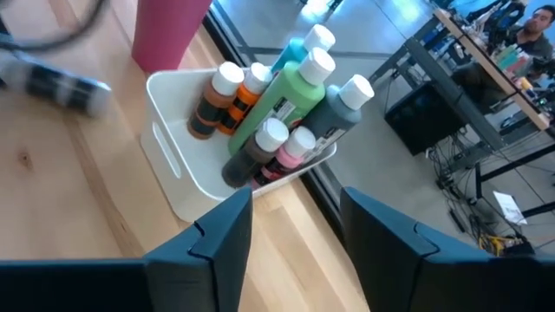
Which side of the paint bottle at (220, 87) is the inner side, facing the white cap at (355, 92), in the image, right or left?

Right.

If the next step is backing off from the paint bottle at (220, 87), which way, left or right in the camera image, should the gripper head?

Right.

